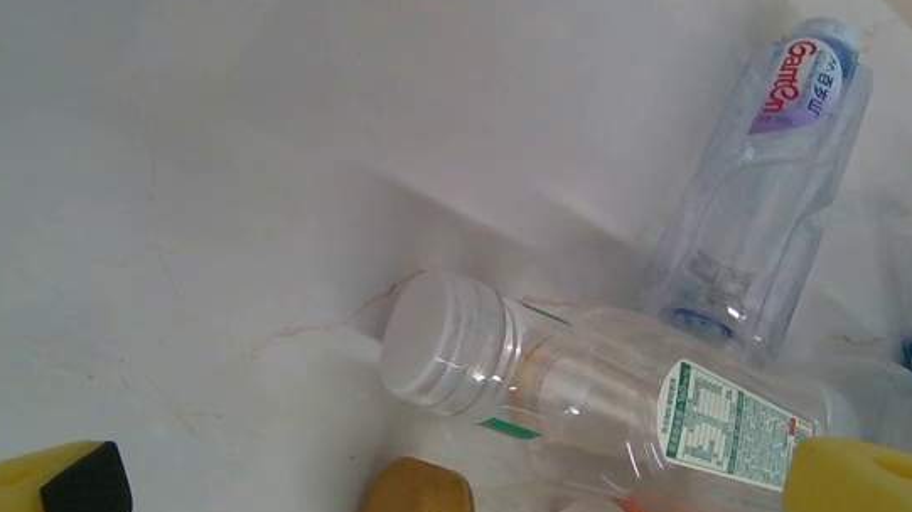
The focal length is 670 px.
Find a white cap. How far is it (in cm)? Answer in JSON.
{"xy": [450, 336], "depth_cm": 17.9}
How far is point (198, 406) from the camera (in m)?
0.185
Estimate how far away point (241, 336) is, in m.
0.194
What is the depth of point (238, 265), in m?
0.197
